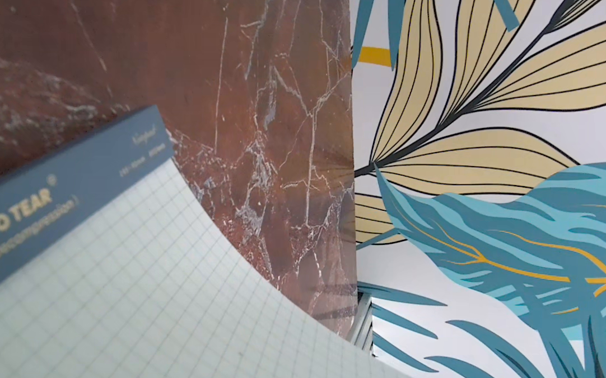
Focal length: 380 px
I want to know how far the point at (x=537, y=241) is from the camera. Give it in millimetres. 471 mm
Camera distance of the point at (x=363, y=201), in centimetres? 52.8 cm
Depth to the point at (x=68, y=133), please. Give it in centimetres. 9.9 cm
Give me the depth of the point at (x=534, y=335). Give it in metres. 0.491 m
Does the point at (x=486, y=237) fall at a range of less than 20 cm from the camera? nope
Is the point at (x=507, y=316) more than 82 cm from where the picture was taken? nope
